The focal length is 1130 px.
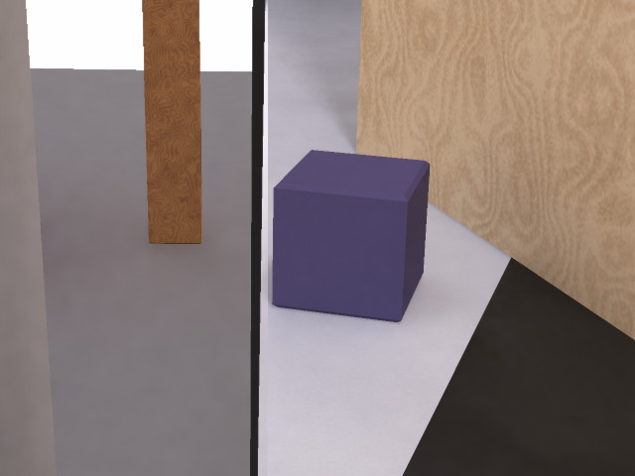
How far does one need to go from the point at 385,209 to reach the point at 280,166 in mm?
150

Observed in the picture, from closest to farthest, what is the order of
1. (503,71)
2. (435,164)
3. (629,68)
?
(629,68)
(503,71)
(435,164)

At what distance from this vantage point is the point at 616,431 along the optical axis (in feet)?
0.819

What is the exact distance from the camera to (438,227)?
375 millimetres

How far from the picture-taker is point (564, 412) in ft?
0.845

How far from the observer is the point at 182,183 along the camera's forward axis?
9.203 feet

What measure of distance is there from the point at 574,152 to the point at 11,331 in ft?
2.017

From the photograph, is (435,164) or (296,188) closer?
(296,188)

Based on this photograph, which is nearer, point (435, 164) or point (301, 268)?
point (301, 268)

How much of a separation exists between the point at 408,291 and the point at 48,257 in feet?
8.334

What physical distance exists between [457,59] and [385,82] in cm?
5.8

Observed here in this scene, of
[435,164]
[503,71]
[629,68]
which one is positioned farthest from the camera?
[435,164]

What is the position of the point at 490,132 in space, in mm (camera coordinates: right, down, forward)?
(54, -33, 353)

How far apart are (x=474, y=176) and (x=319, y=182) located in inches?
3.30

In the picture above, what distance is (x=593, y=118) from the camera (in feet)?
0.988

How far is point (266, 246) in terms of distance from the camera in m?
0.355

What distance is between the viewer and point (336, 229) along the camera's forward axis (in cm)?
29.7

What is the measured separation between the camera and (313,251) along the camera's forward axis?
0.301m

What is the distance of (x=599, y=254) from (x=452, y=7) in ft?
0.346

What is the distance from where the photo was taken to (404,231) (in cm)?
29.2

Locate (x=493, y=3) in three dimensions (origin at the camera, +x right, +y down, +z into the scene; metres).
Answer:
(0.053, -0.071, 0.343)

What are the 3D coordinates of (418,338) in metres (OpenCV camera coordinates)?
(0.026, 0.026, 0.294)
